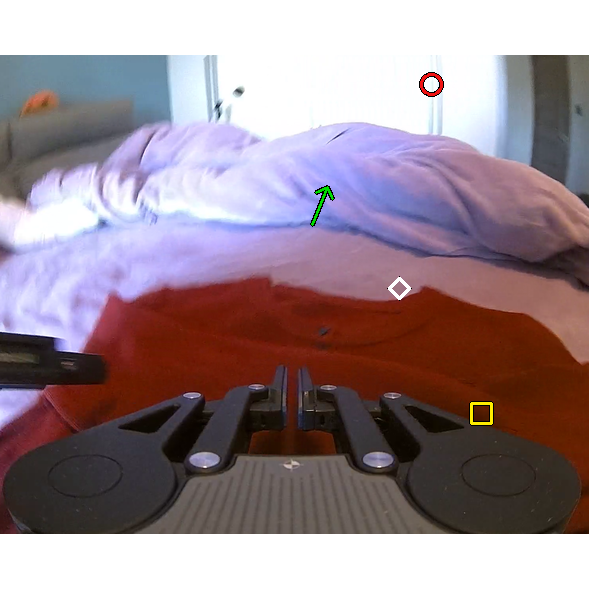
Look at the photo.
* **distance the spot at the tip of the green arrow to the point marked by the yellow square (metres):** 0.425
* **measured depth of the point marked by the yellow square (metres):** 0.149
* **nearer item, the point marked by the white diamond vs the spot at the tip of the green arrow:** point marked by the white diamond
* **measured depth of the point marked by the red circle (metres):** 1.334
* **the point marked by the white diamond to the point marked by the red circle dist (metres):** 1.810
